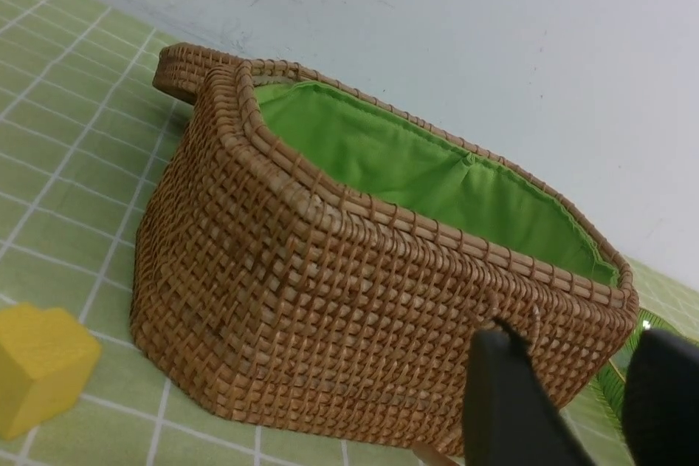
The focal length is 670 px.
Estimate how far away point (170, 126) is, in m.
0.525
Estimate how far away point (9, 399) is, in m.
0.242
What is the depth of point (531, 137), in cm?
77.5
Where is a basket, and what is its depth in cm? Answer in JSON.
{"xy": [319, 288], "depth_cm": 28.2}
